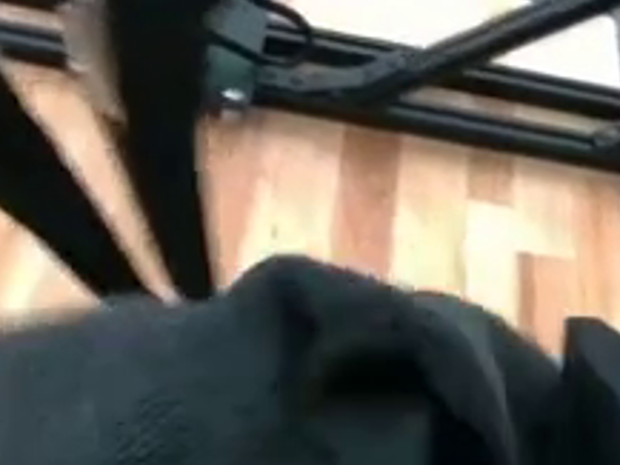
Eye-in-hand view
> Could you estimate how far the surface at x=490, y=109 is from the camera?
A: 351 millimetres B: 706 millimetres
B
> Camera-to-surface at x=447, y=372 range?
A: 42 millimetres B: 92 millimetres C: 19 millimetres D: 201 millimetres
B
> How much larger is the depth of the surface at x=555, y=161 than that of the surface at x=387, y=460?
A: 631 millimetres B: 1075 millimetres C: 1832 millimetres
A
